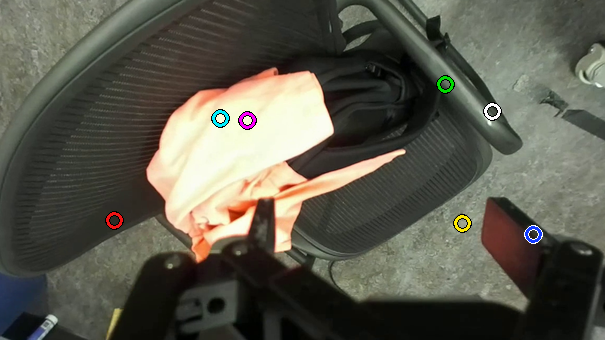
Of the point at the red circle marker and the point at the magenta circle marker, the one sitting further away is the point at the red circle marker.
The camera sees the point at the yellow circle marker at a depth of 1411 millimeters.
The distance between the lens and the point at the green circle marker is 528 millimeters.
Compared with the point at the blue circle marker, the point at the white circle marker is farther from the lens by 425 millimeters.
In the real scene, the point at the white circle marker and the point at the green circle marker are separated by 86 millimeters, point to point.
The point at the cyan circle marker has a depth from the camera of 377 millimeters.
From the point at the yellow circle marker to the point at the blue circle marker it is 1393 millimeters.
